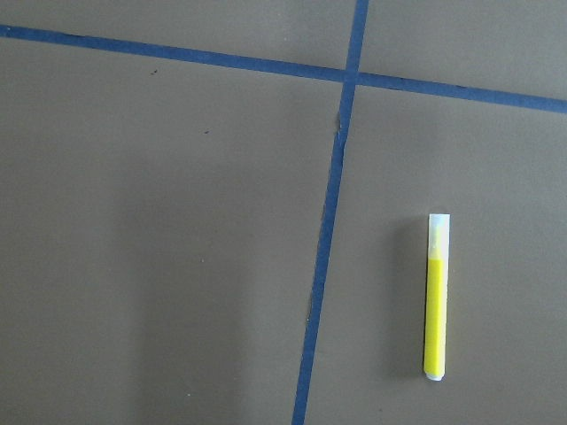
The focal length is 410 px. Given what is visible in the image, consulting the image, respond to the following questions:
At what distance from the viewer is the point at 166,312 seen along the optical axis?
0.342 m

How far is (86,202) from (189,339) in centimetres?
14.3

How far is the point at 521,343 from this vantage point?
0.336 meters

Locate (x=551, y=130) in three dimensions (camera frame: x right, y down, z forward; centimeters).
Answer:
(21.6, -6.5, 33.0)

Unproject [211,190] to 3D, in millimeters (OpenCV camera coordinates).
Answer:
(-61, -17, 338)

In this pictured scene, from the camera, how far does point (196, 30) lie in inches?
13.18

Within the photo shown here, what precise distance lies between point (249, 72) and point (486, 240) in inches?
9.35

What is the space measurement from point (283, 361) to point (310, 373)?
0.081 feet

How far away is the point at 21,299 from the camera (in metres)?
0.345

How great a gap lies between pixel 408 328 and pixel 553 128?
199mm

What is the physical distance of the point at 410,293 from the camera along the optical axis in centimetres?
33.7

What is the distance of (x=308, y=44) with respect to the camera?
333 millimetres

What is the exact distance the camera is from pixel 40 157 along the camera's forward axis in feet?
1.120

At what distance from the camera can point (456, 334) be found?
337 mm

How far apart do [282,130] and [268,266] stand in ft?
0.370

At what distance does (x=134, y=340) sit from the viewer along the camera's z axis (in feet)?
1.128

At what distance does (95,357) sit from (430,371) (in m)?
0.278

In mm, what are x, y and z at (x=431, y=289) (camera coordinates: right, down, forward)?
(118, 63, 331)
